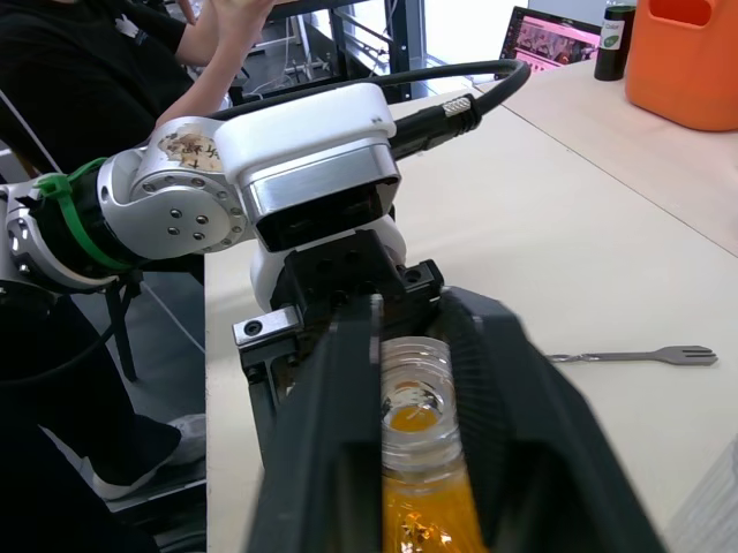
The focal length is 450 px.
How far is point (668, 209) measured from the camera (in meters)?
0.388

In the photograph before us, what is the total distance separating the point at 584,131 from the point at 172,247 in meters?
0.472

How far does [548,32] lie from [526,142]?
0.554 m

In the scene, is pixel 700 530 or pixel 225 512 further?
pixel 225 512

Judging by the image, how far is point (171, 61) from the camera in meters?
0.897

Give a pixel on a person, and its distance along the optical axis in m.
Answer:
(82, 69), 0.727 m

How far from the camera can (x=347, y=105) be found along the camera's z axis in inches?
4.32

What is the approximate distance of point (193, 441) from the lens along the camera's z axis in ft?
3.419

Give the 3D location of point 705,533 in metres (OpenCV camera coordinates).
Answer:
(0.113, 0.087, 0.149)

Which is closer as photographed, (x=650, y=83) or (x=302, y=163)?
(x=302, y=163)

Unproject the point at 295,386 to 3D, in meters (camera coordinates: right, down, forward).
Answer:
(-0.012, 0.018, 0.071)

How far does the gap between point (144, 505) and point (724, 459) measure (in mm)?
1052

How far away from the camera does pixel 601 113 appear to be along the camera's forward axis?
0.538 meters

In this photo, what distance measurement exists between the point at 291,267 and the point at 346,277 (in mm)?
18

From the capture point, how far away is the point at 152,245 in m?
0.222

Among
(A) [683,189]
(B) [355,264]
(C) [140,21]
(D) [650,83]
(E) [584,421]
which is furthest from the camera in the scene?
(C) [140,21]

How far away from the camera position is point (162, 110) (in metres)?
0.851

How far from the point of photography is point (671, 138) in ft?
1.549
